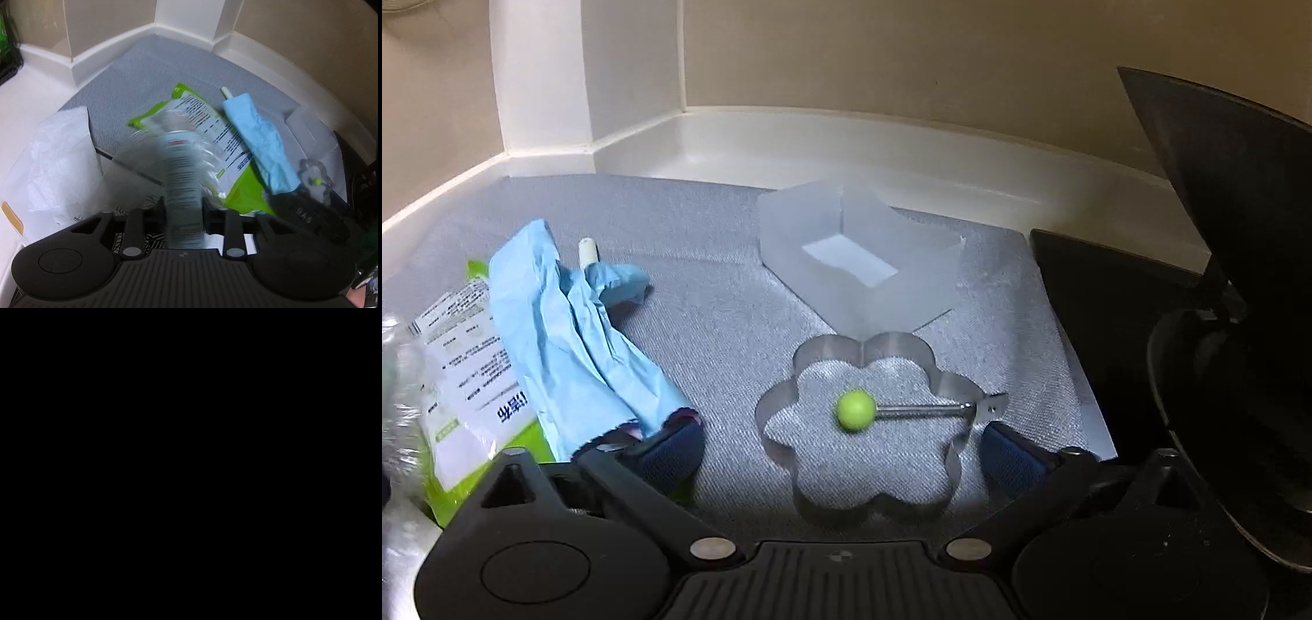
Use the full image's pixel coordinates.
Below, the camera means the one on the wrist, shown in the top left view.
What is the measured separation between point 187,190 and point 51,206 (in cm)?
15.0

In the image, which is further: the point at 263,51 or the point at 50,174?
the point at 263,51

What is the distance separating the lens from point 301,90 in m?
0.390

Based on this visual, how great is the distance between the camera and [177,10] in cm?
27.8

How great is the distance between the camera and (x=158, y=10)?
288 millimetres

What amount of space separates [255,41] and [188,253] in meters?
0.507

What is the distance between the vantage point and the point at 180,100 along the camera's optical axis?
0.234 metres

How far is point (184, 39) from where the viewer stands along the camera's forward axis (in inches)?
12.63

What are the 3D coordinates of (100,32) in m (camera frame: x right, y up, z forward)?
(-0.147, 0.216, 0.218)

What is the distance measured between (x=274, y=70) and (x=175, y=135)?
418mm

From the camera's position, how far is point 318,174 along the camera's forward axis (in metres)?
0.247

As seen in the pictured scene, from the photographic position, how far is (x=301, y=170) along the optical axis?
0.245 m

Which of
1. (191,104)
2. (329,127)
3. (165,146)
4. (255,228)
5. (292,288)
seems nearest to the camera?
(292,288)

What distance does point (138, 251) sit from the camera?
61mm

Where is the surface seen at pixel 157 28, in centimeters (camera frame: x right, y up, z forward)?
(-6.4, 29.4, 31.7)

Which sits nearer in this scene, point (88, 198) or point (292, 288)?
point (292, 288)

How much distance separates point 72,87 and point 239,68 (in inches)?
12.83
